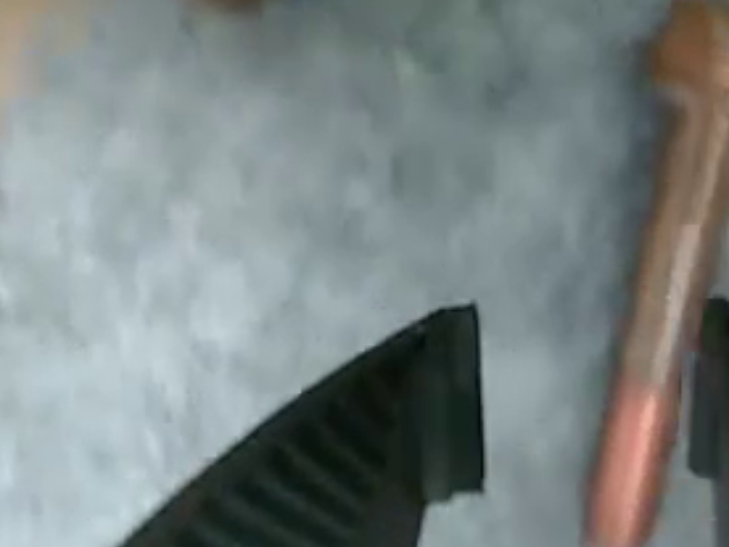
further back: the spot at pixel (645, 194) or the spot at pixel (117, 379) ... The spot at pixel (117, 379)
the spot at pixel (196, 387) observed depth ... 17 cm
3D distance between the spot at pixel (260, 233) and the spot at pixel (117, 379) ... 3 cm
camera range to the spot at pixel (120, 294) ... 17 cm
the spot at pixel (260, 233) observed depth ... 16 cm
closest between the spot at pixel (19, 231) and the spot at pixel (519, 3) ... The spot at pixel (519, 3)
